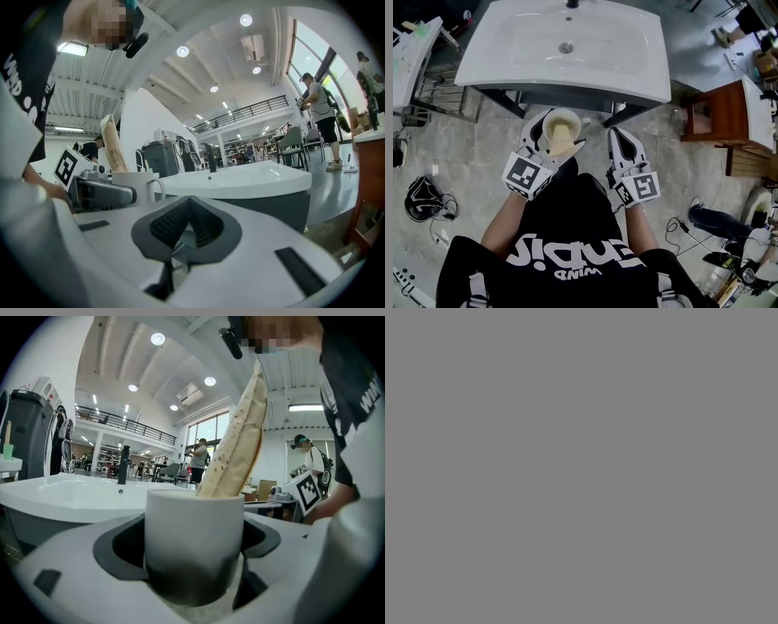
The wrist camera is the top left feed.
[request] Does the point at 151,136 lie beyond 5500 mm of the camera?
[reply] No.
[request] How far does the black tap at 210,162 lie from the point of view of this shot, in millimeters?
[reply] Approx. 563 mm.
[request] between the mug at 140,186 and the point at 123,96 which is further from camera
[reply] The point at 123,96.
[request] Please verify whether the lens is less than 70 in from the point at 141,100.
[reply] No.
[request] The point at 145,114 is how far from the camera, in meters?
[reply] Approx. 2.76 m.
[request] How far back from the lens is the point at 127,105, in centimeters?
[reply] Approx. 152 cm.
